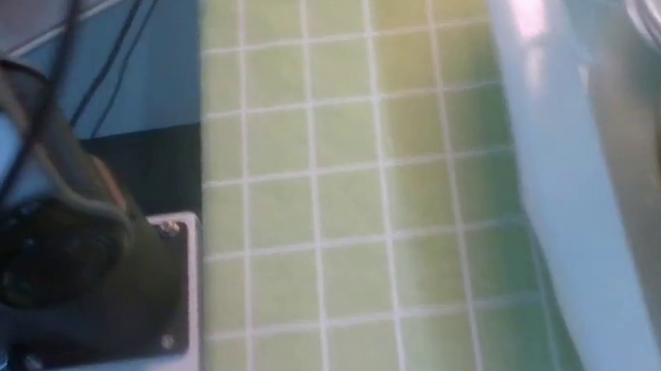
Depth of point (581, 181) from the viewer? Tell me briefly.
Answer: Measured from the camera, point (581, 181) is 318mm away.
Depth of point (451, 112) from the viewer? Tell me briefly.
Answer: Measured from the camera, point (451, 112) is 517mm away.
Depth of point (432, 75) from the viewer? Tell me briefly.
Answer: Measured from the camera, point (432, 75) is 533mm away.
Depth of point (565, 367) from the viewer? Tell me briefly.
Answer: Measured from the camera, point (565, 367) is 429mm away.
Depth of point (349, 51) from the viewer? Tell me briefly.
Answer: Measured from the camera, point (349, 51) is 552mm away.
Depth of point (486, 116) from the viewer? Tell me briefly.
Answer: Measured from the camera, point (486, 116) is 512mm away.
